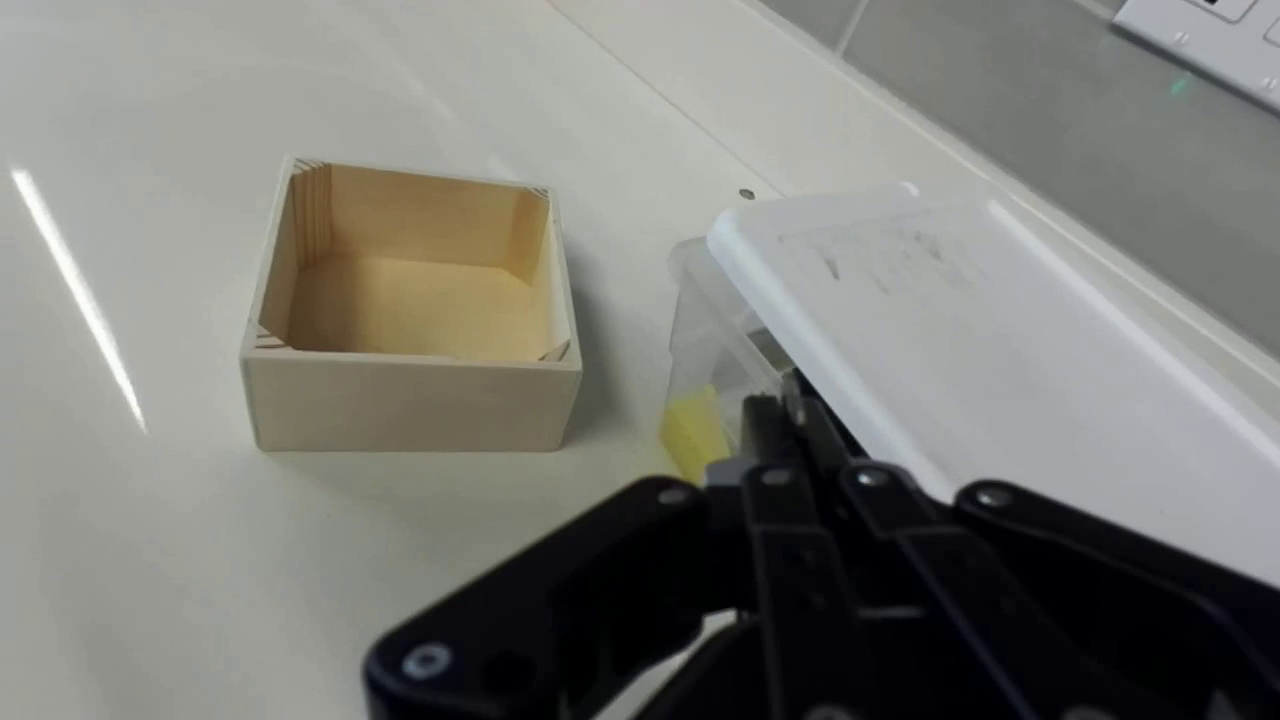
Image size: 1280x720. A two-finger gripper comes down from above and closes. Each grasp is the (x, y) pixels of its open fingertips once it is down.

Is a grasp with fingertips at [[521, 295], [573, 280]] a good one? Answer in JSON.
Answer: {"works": true}

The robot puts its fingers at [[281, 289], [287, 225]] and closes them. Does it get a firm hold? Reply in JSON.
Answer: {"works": false, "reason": "too_narrow"}

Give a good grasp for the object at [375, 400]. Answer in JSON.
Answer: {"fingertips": [[524, 309], [576, 312]]}

